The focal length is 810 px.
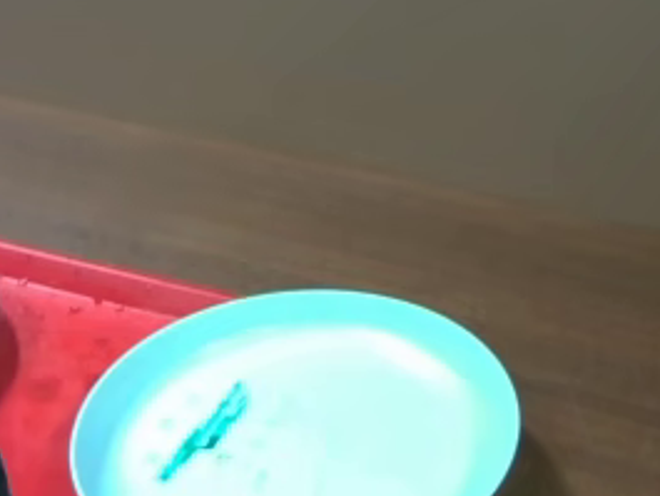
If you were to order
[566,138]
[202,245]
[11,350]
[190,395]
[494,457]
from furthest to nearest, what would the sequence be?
[566,138]
[202,245]
[11,350]
[190,395]
[494,457]

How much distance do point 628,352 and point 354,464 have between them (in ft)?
0.640

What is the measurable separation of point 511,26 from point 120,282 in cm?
31.9

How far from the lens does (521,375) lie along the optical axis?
16.87 inches

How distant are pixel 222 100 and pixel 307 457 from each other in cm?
38.7

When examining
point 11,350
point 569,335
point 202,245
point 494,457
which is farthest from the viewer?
point 202,245

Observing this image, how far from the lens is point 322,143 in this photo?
25.75 inches

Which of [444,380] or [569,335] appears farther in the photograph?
[569,335]

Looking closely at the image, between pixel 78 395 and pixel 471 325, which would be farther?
pixel 471 325

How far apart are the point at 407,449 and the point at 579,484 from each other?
8.1 centimetres

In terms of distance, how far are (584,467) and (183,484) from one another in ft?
0.586

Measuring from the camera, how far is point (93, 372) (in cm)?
40.6

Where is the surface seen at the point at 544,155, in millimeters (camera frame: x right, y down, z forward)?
(162, -70, 596)

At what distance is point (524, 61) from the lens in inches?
22.43

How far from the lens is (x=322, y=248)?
534 millimetres

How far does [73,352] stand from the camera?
0.418 meters

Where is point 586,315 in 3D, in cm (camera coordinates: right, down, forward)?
(15.7, 4.1, 48.5)

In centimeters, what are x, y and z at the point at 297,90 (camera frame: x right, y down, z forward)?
(-2.4, -12.5, 64.1)

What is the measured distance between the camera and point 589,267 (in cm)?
53.5

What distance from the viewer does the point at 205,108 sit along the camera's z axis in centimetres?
67.6

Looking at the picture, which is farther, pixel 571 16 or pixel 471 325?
pixel 571 16

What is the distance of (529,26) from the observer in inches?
21.94

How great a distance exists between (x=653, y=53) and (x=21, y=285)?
431 mm
